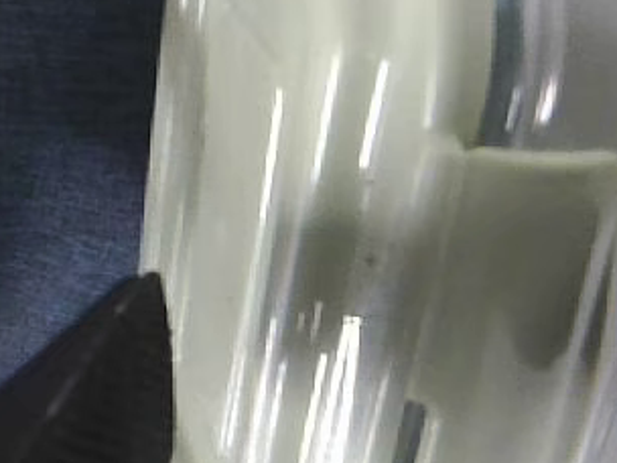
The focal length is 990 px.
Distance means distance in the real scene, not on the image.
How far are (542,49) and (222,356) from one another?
0.08m

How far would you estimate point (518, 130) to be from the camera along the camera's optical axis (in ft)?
0.37

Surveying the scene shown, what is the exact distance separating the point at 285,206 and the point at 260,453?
0.128 ft

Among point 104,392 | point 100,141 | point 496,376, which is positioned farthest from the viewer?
point 100,141

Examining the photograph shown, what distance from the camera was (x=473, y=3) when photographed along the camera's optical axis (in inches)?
4.15

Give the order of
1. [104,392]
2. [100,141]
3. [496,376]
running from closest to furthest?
[104,392]
[496,376]
[100,141]

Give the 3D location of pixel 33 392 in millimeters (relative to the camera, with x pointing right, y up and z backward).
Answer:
(-24, -14, -93)

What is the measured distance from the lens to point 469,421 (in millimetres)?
130

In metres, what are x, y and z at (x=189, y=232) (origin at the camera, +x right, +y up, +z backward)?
(-0.022, 0.000, -0.187)

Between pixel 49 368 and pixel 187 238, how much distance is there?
0.09 metres

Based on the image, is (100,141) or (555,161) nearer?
(555,161)

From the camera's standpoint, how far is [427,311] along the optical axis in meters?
0.12

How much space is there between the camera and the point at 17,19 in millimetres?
215

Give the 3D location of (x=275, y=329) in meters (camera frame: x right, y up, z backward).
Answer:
(-0.004, -0.013, -0.139)

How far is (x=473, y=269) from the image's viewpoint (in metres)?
0.12

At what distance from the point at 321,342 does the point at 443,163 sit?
34mm

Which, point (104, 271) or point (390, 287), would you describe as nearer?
point (390, 287)

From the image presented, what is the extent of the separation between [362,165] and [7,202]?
0.14 metres

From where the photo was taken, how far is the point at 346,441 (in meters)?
0.14

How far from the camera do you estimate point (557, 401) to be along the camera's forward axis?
13.3cm

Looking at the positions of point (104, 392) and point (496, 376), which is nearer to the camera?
point (104, 392)

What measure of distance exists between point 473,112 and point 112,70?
136 millimetres

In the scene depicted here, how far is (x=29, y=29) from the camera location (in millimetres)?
217
